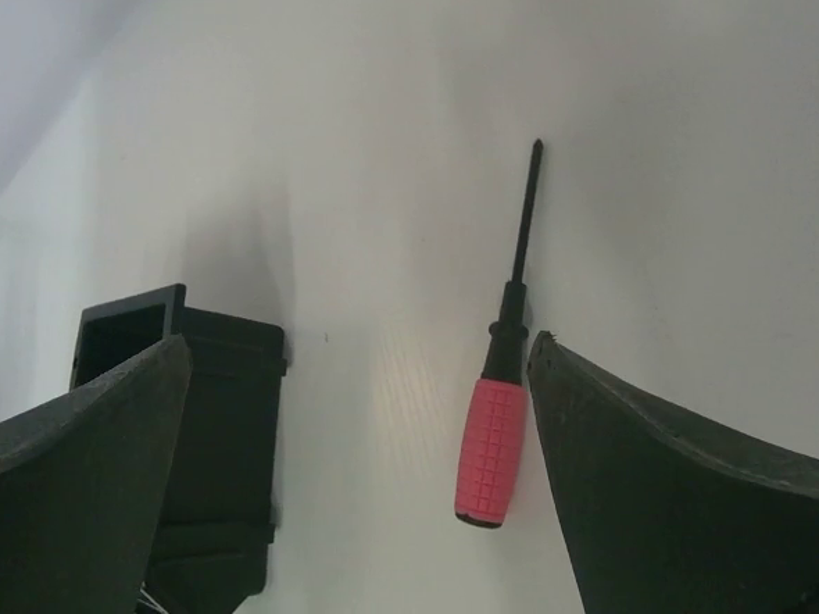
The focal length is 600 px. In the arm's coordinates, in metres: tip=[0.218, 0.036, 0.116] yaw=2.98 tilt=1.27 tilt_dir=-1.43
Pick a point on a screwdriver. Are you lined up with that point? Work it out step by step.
Screwdriver: at (492, 439)
Spot straight below the gripper: (560, 379)
Offset right in the image ~ -0.024 m
Offset up in the image ~ -0.022 m
Image right, in the arm's axes = (cos(yaw), sin(yaw)) = (cos(2.98), sin(2.98)) = (-0.987, 0.161)
Image up, in the arm's axes = (-sin(yaw), cos(yaw)) = (-0.161, -0.987)
Move = offset right * image right + offset up * image up = -0.024 * (-0.987, 0.161) + (-0.022) * (-0.161, -0.987) = (0.027, 0.018) m
New position = tip + move = (0.218, 0.036) + (0.027, 0.018) = (0.245, 0.054) m
Length of the move = sqrt(0.027**2 + 0.018**2) = 0.032 m
Lined up (within 0.02 m)? 0.032 >= 0.02, so no
